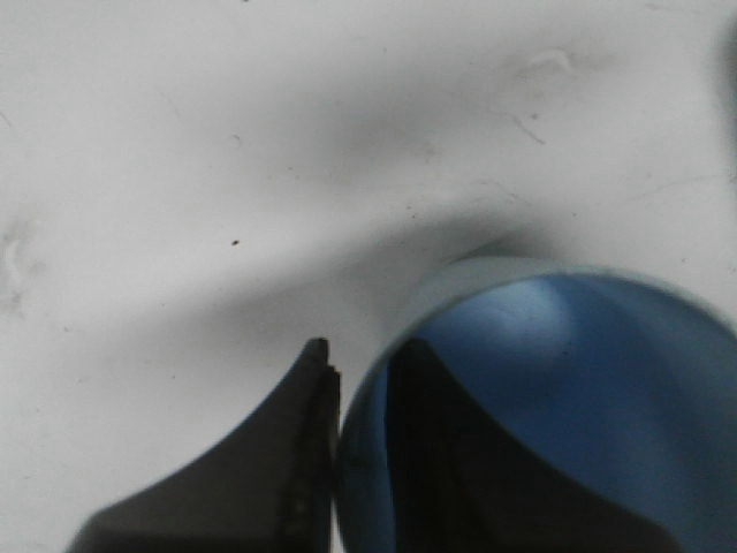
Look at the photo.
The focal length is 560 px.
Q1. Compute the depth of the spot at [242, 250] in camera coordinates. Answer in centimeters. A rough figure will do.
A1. 17

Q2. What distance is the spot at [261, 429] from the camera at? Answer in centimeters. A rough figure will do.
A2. 9

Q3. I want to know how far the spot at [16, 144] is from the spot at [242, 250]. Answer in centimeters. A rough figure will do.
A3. 7

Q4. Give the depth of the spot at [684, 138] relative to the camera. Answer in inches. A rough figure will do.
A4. 6

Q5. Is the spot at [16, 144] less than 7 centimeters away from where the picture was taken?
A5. Nope.

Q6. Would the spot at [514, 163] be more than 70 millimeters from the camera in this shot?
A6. Yep.

